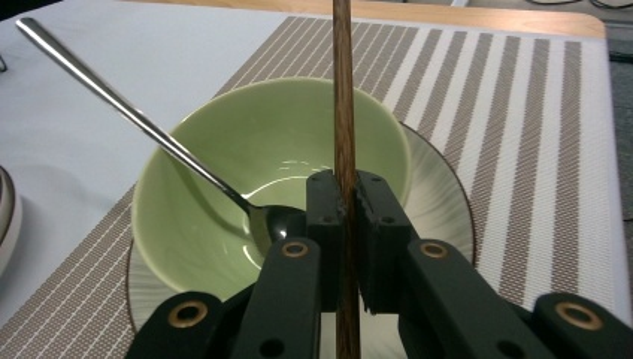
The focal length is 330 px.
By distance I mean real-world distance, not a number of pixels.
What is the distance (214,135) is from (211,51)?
0.712 feet

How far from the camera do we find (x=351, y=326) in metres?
0.087

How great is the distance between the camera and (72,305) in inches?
7.68

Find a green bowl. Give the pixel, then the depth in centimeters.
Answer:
[224, 150], 18.6 centimeters

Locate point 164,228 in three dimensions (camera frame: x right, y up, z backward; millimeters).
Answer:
(-69, -22, -149)

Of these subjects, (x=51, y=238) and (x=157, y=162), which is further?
(x=51, y=238)

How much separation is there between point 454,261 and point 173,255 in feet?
0.387

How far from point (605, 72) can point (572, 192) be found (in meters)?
0.128

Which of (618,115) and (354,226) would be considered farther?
(618,115)

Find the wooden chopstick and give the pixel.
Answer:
[344, 112]

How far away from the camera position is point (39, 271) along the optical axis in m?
0.213

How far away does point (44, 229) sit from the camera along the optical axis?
235mm

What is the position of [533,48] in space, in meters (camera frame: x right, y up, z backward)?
(0.189, 0.113, -0.278)

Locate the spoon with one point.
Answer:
(135,115)

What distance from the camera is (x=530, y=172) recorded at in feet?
0.674

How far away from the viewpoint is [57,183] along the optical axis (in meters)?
0.263

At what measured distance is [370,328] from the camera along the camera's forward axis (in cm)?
15.4

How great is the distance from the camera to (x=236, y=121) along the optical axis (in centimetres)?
18.4

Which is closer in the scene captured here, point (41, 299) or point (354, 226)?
point (354, 226)

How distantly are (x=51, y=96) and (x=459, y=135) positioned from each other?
40.9 centimetres
